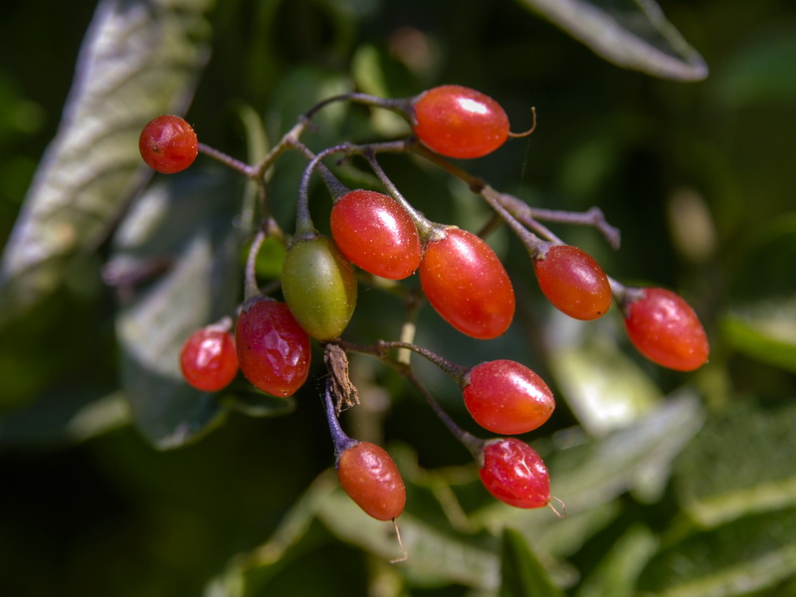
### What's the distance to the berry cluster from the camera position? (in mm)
about 120 millimeters

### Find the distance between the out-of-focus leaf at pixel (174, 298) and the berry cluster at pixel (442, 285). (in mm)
about 55 millimeters

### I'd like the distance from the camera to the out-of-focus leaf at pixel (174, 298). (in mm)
about 165 millimeters

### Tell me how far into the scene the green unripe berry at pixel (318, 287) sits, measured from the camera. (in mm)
about 118 millimeters

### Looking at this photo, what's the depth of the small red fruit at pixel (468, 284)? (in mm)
about 119 millimeters

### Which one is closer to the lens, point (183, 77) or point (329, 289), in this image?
point (329, 289)

